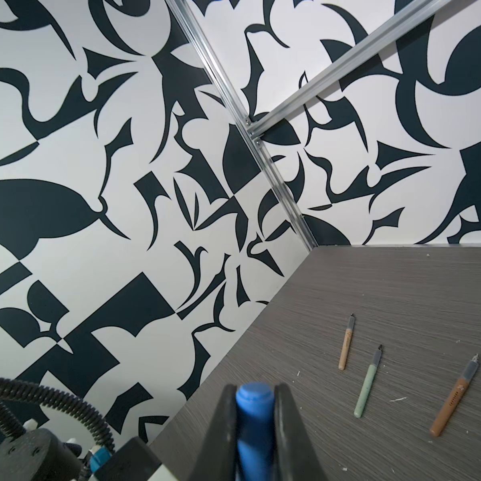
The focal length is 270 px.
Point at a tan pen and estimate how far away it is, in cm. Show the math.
Position in the image: (351, 323)
Edge pixels: (341, 369), (353, 313)
Span in the image = √((353 - 341)² + (369 - 313)²) = 57 px
True span ≈ 11.4 cm
Distance from the camera = focal length × true span / span in the image = 270 × 11.4 / 57 = 54.0 cm
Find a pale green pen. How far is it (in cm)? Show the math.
Position in the image: (378, 354)
Edge pixels: (356, 417), (381, 344)
Span in the image = √((381 - 356)² + (417 - 344)²) = 77 px
True span ≈ 12.1 cm
Distance from the camera = focal length × true span / span in the image = 270 × 12.1 / 77 = 42.4 cm
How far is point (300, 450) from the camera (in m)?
0.06
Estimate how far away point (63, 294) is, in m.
0.59
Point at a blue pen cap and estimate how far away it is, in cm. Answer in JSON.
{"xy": [255, 398], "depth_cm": 8.0}
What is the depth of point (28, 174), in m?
0.56
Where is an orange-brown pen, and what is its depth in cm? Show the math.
Position in the image: (471, 368)
Edge pixels: (432, 435), (478, 356)
Span in the image = √((478 - 432)² + (435 - 356)²) = 91 px
True span ≈ 11.9 cm
Distance from the camera = focal length × true span / span in the image = 270 × 11.9 / 91 = 35.3 cm
